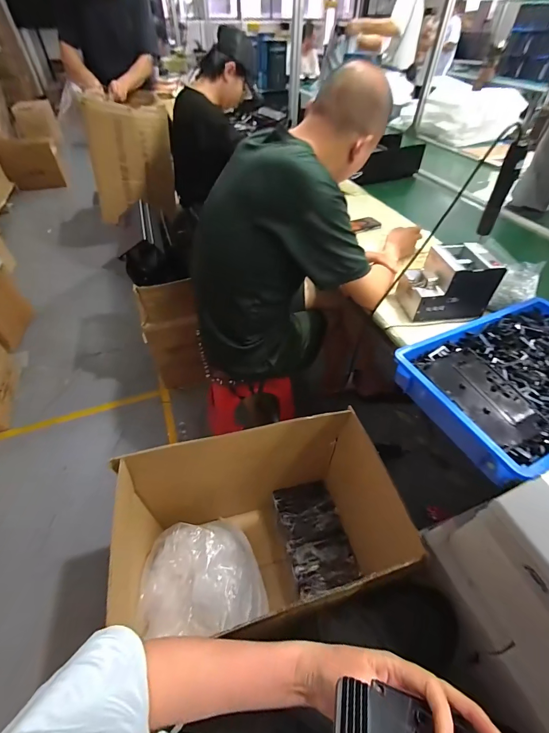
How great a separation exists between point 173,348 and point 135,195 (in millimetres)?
969

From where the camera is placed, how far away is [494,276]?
0.72 metres

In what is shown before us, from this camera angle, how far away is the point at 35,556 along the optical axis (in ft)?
4.01

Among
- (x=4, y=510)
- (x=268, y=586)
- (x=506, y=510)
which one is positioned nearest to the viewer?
(x=506, y=510)

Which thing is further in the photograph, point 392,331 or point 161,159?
point 161,159

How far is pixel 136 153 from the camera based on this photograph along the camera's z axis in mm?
1666

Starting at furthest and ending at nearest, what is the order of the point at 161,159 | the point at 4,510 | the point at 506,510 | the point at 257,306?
the point at 161,159
the point at 4,510
the point at 257,306
the point at 506,510

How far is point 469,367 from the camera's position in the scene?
1.960 feet

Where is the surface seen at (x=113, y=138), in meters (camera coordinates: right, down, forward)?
(-0.800, -1.132, 1.572)

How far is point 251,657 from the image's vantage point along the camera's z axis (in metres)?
0.35

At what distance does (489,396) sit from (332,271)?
0.41 m

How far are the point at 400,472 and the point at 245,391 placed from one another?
732 millimetres

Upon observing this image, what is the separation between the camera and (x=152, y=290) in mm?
1221

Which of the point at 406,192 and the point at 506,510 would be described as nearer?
the point at 506,510

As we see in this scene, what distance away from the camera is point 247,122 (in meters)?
1.75

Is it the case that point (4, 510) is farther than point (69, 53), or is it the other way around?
point (69, 53)

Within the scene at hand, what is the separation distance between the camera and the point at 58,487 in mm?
1309

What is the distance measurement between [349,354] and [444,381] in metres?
0.92

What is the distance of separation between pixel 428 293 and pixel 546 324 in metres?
0.25

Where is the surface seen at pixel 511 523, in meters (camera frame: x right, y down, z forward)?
(0.291, 0.193, 0.390)

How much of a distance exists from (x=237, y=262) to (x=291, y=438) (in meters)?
0.48

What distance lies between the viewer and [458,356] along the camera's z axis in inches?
24.23

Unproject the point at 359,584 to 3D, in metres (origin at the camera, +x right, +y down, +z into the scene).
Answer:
(0.155, 0.396, 0.577)
